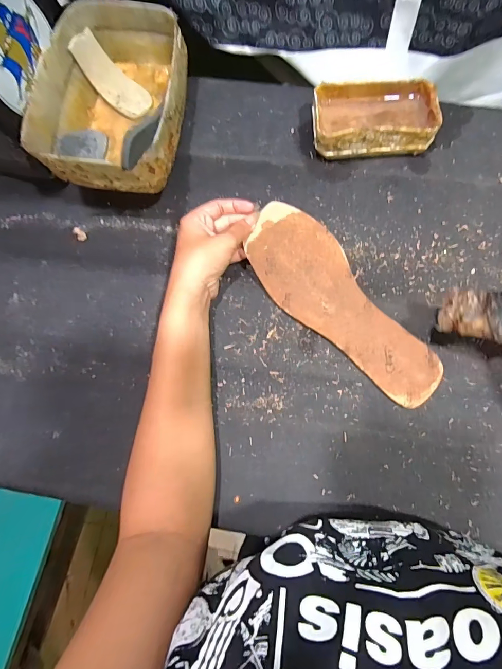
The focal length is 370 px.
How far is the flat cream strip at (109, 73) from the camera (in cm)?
39.8
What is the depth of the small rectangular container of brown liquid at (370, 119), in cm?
39.1
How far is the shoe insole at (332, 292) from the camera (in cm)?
36.2
